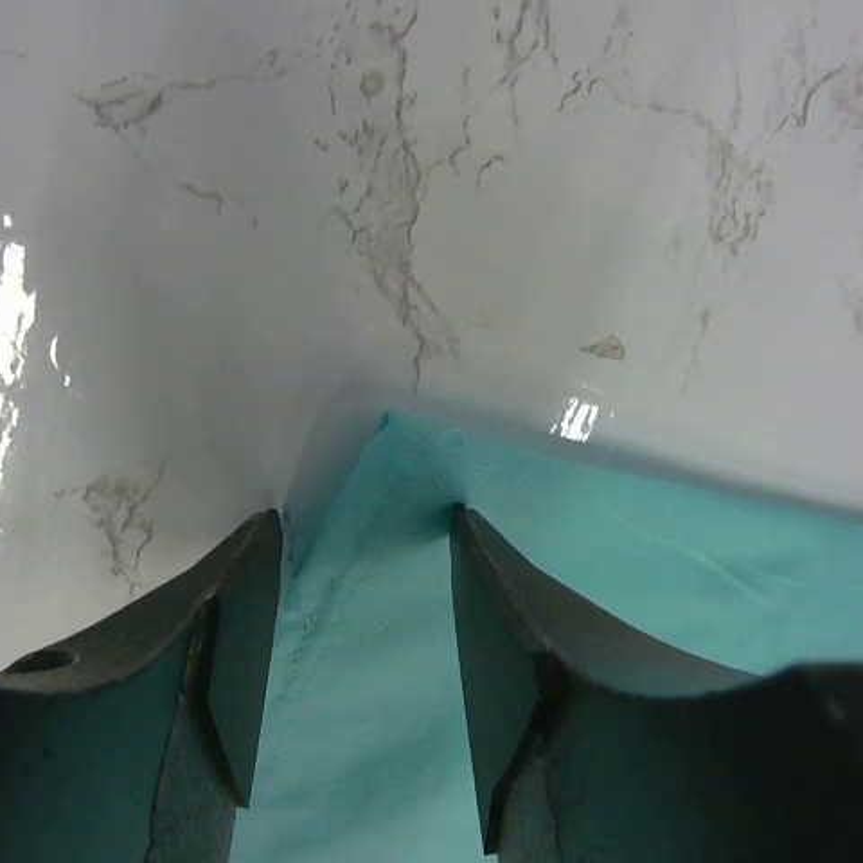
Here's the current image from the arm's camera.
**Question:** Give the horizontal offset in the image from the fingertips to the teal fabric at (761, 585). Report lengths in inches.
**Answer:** right by 4.6

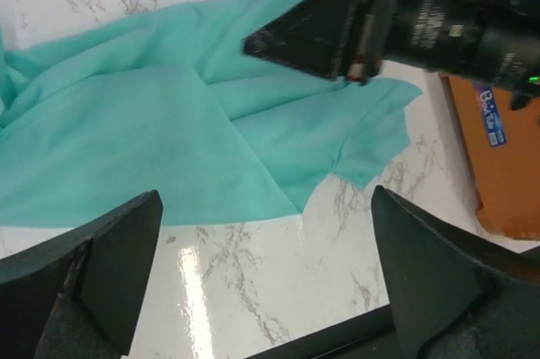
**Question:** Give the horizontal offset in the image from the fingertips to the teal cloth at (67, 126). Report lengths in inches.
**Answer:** left by 7.7

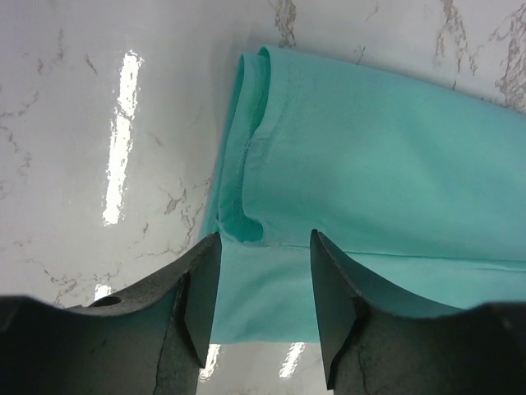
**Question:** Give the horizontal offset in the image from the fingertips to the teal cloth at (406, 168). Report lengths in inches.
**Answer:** right by 3.8

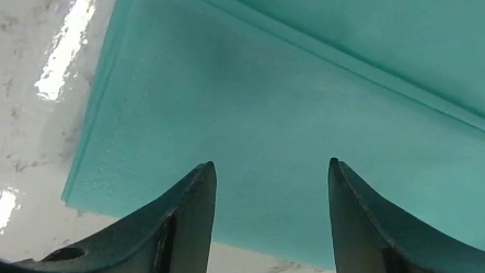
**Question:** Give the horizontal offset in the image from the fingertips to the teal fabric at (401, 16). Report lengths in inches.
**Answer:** right by 2.1

